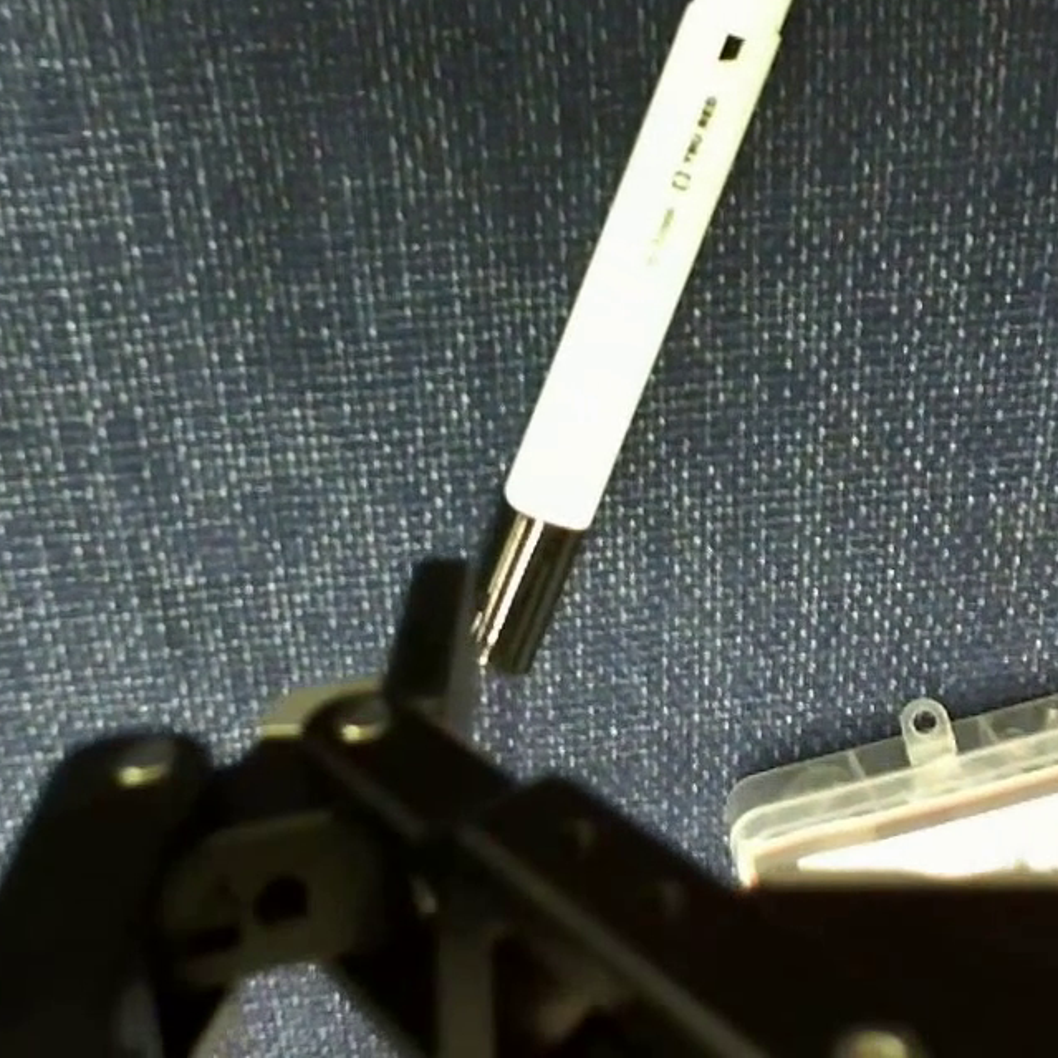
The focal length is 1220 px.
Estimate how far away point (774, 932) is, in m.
0.079
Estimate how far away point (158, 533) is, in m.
0.241
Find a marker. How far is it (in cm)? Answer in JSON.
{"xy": [724, 50], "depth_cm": 21.6}
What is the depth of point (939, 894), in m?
0.095
